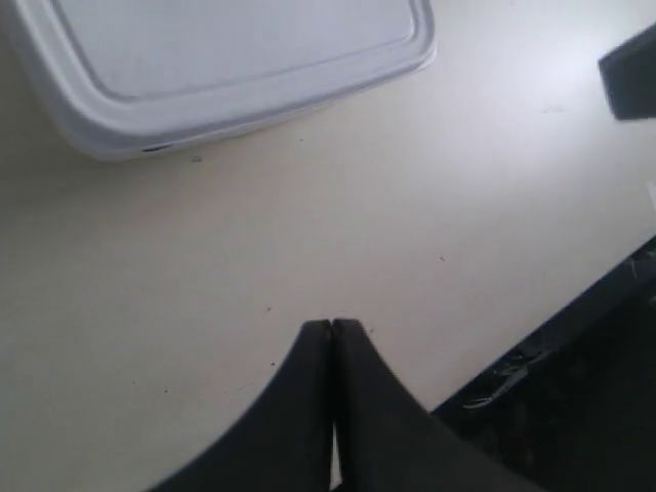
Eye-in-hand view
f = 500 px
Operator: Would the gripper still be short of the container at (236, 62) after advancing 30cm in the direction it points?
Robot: No
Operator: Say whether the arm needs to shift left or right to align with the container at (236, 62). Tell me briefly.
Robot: My answer: left.
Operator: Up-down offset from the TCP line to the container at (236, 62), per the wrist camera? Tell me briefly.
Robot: 6.1cm up.
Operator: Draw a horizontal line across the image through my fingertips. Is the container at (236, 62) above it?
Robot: Yes.
